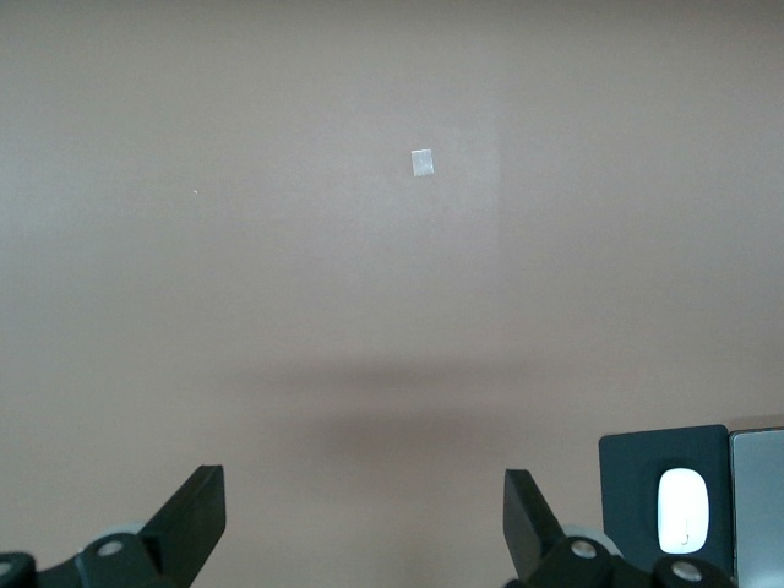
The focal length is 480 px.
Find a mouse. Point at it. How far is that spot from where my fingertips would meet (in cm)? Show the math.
Where the fingertips would meet: at (366, 478), depth ≈ 16.4 cm
Mouse: at (684, 510), depth ≈ 57.9 cm
Forward = object depth - fingertip depth = 57.9 - 16.4 = 41.5 cm
Right of the fingertips ≈ 36.5 cm
Down from the fingertips ≈ 19.7 cm
Distance = √(forward² + right² + down²) = √(41.5² + 36.5² + 19.7²) = 58.7 cm
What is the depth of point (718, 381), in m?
0.582
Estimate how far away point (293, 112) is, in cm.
56.3
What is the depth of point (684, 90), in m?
0.549
